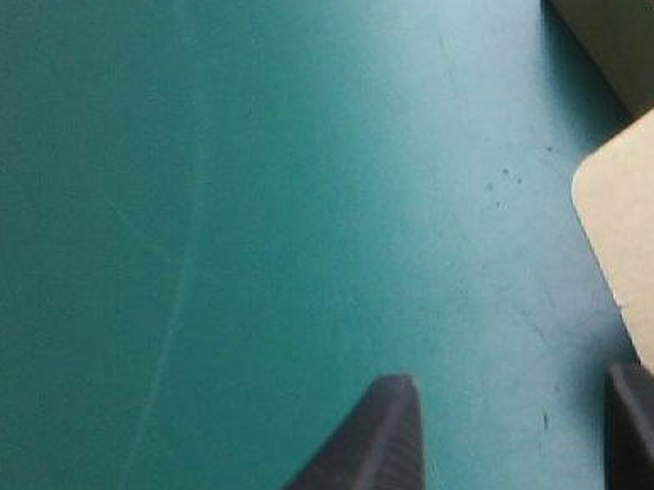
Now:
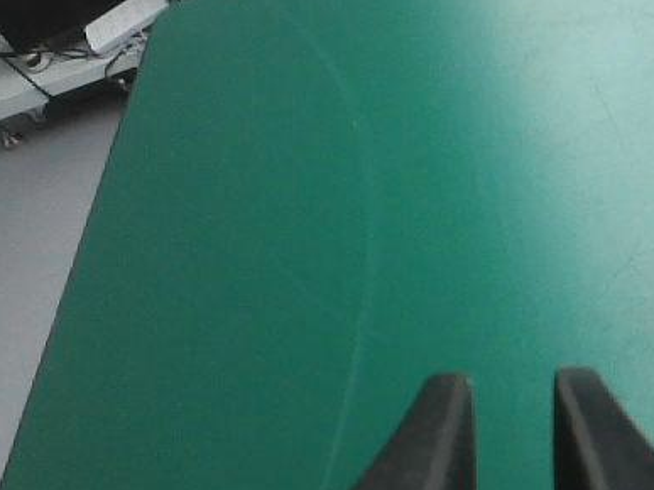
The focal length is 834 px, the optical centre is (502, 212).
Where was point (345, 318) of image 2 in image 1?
[169, 255]
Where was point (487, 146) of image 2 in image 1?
[325, 85]
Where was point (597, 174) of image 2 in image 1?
[432, 129]
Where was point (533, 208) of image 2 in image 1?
[367, 158]
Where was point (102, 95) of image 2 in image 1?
out of view
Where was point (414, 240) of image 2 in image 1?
[245, 179]
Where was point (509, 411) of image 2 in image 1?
[330, 360]
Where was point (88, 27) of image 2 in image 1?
out of view
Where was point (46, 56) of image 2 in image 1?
out of view
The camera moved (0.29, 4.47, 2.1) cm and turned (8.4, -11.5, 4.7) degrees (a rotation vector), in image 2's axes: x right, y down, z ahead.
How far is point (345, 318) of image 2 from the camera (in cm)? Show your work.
In image 1: (169, 255)
Lens distortion: small
Without the rotation = (169, 255) rotated by (-8.4, 11.5, -4.7) degrees = (356, 393)
Parallax in y = 393 − 318 = 75 px
Pixels from centre = 393 − 212 = 181 px
Depth = (focal length × move down − pixels from centre × move ahead) ÷ parallax = (834 × 4.47 − 181 × 2.1) ÷ 75 = (3727.98 − 380.1) ÷ 75 = 3347.88 ÷ 75 = 44.6 cm
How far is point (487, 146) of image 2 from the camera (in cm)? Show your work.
In image 1: (325, 85)
Lens distortion: small
Without the rotation = (325, 85) rotated by (-8.4, 11.5, -4.7) degrees = (492, 218)
Parallax in y = 218 − 146 = 72 px
Pixels from centre = 218 − 212 = 6 px
Depth = (focal length × move down − pixels from centre × move ahead) ÷ parallax = (834 × 4.47 − 6 × 2.1) ÷ 72 = (3727.98 − 12.6) ÷ 72 = 3715.38 ÷ 72 = 51.6 cm
